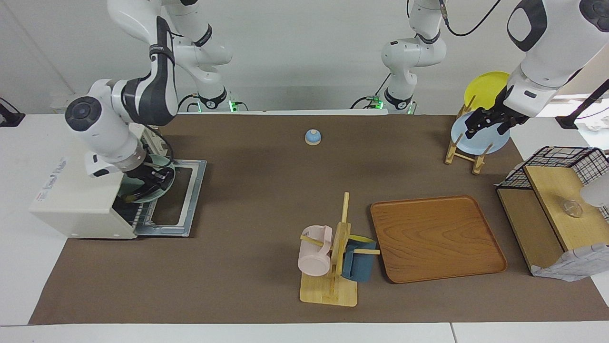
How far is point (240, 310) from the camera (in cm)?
79.8
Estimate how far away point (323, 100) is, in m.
1.997
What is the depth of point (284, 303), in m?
0.812
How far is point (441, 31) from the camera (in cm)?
106.0
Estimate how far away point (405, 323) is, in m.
0.786
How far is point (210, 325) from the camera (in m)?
0.775
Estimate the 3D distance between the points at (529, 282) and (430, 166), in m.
0.457
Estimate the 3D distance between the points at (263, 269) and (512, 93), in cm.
75.4
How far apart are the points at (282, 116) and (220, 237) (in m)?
0.574
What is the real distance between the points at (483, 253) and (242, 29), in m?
1.494
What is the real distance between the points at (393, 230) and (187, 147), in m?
0.813
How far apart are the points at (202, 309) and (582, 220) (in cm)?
107.0
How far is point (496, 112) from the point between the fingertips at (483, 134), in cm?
10.8
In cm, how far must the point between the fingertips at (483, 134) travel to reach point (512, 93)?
20.8
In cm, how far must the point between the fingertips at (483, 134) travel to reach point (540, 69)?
24.0
